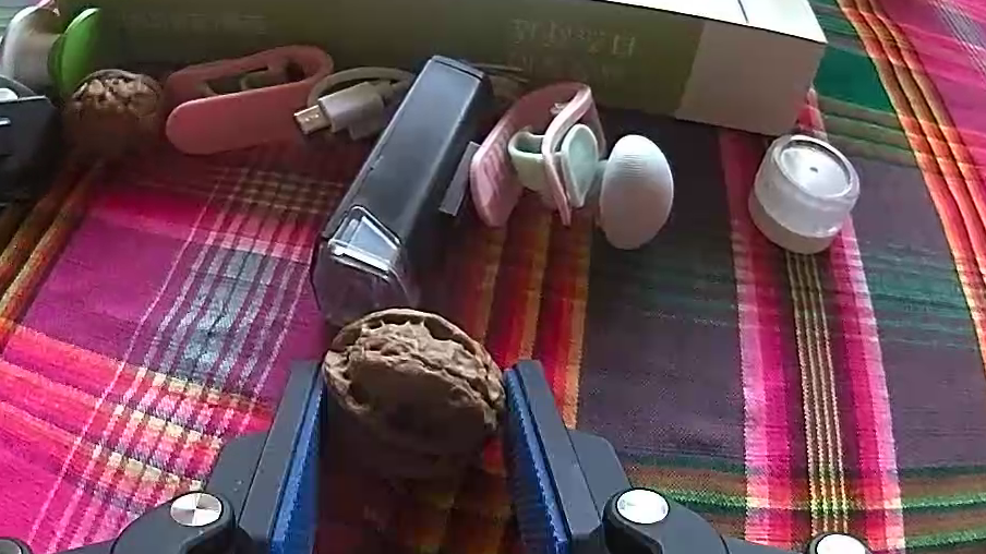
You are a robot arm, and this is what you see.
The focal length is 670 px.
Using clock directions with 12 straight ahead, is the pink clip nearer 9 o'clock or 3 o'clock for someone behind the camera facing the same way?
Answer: 9 o'clock
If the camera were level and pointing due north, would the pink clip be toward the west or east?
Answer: west
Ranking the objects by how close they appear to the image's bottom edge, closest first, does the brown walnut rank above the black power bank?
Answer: yes
